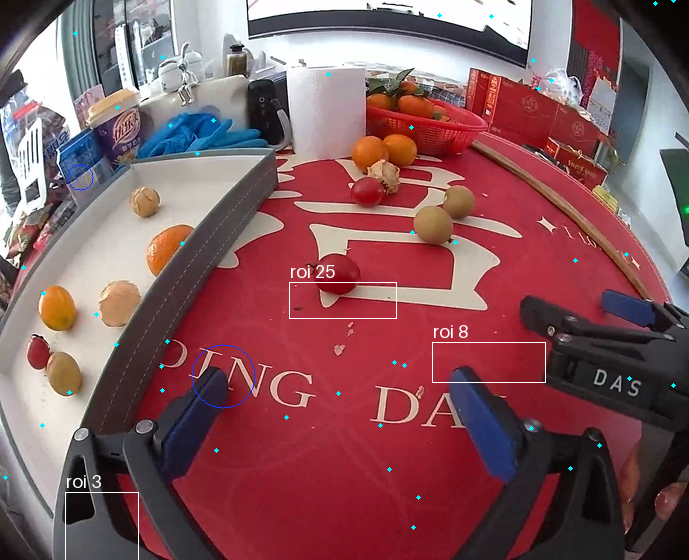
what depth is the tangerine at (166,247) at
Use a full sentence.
The tangerine at (166,247) is at a depth of 4.8 inches.

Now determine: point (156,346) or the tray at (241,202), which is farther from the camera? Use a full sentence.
Of the two, point (156,346) and the tray at (241,202), the farther is the tray at (241,202).

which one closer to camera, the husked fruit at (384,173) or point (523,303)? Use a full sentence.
Comparing how far the husked fruit at (384,173) and point (523,303) are from the camera, the nearer is point (523,303).

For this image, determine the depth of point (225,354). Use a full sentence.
The camera sees point (225,354) at a depth of 4.7 inches.

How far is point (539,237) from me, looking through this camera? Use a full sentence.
The distance from the camera to point (539,237) is 7.1 inches.

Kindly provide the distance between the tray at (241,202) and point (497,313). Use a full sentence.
As the crow flies, the tray at (241,202) to point (497,313) is 6.9 inches.

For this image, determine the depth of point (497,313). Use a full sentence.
The camera's distance to point (497,313) comes out to 5.3 inches.

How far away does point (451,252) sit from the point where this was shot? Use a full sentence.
Relative to the camera, point (451,252) sits at a depth of 6.4 inches.

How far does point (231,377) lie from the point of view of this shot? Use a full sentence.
Point (231,377) lies at roughly 4.4 inches from the camera.

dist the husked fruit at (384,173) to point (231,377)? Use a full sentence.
As the crow flies, the husked fruit at (384,173) to point (231,377) is 6.8 inches.

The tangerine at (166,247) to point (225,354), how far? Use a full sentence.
The tangerine at (166,247) and point (225,354) are 2.7 inches apart.

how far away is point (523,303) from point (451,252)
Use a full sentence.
Between point (451,252) and point (523,303), the distance is 2.3 inches.

